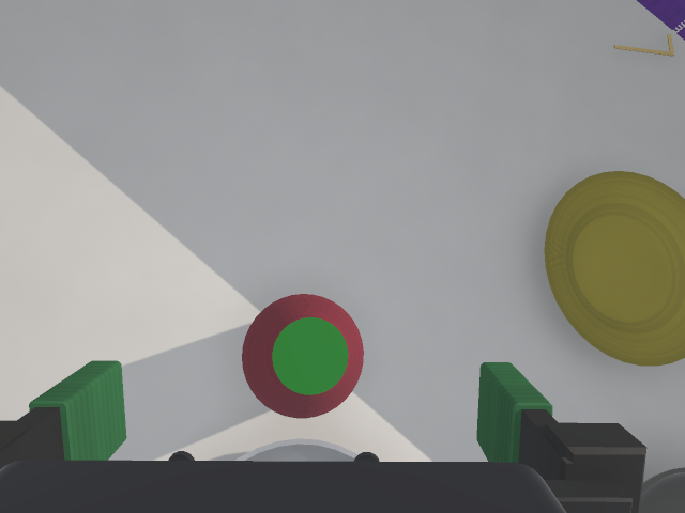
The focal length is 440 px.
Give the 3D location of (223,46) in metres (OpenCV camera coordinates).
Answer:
(-0.094, -0.165, 0.349)

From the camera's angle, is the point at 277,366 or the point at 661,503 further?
the point at 661,503

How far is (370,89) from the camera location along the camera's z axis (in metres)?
0.360

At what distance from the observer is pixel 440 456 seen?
309mm

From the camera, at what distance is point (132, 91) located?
1.084 feet

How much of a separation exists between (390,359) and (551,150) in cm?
22.4

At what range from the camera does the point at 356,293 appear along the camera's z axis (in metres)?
0.324

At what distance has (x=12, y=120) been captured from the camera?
31.3 centimetres

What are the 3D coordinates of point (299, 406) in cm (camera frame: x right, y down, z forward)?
(-2.0, 6.8, 20.0)

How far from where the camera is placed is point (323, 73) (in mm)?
357

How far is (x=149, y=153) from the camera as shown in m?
0.323

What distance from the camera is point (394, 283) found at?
33.0cm

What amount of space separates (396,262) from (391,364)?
75 mm

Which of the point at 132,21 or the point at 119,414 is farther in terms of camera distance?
the point at 132,21

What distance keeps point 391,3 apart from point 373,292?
25.0 cm

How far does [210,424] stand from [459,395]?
0.174 meters
